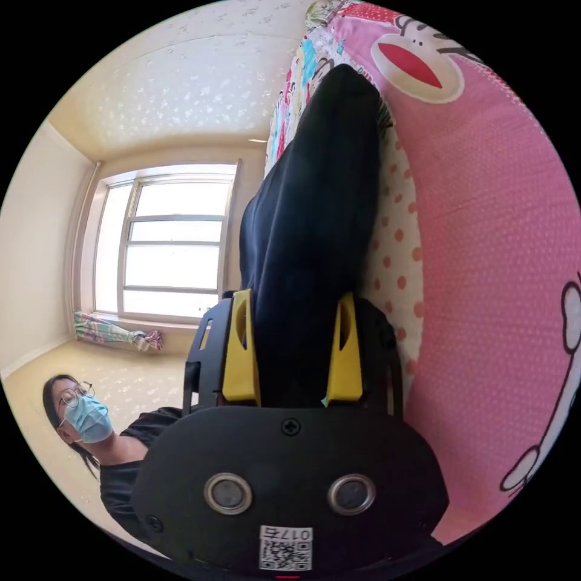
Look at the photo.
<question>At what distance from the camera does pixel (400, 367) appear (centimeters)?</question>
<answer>The depth is 7.1 centimeters.</answer>
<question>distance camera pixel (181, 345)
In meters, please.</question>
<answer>1.524 meters or so.</answer>
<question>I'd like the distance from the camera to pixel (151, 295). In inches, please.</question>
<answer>Roughly 60.9 inches from the viewpoint.</answer>
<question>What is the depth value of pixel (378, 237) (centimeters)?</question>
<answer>I'd say 10.2 centimeters.</answer>
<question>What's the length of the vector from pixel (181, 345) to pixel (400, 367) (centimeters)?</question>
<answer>That's roughly 194.5 centimeters.</answer>
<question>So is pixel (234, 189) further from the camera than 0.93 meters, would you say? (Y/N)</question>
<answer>Y.</answer>
